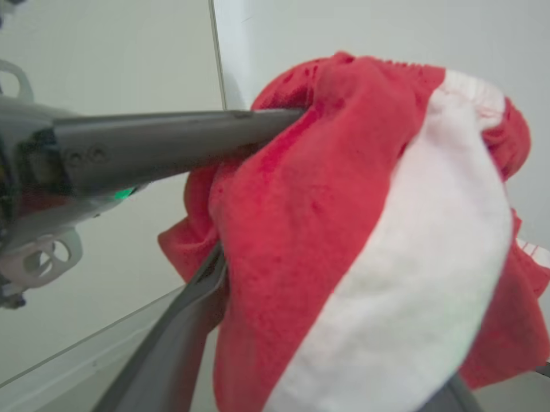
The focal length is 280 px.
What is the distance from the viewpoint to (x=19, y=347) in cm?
51.6

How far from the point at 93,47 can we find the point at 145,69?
0.388ft

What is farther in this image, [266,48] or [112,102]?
[266,48]

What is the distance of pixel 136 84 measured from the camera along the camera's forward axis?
75.7 centimetres

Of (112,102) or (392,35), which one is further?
(112,102)

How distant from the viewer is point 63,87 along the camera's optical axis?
61.4cm

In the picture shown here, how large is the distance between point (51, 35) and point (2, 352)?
0.59m

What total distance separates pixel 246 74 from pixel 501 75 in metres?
0.73

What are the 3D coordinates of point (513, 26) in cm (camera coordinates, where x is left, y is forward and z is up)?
(-41.1, 45.5, 31.5)

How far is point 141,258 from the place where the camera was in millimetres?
707

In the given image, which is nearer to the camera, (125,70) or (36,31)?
(36,31)

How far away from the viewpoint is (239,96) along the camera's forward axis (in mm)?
977

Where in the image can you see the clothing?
(366, 229)

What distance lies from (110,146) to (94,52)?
79.3 cm

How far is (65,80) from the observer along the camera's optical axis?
0.62m

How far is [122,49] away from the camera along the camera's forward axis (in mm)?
724

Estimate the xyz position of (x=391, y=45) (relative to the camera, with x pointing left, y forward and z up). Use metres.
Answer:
(-0.257, 0.623, 0.358)

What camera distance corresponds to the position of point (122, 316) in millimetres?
669
